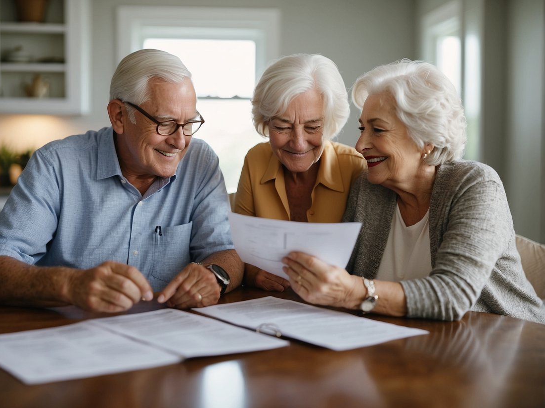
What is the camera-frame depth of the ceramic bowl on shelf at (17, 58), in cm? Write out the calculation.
Edge pixels: (5, 58), (32, 59)
Real size parallel to the image plane ≈ 20.1 cm
Size in pixels = √((32 − 5)² + (59 − 58)²) = 27 px
Focal length ≈ 560 px
Depth = focal length × real size / size in pixels = 560 × 20.1 / 27 = 416.9 cm
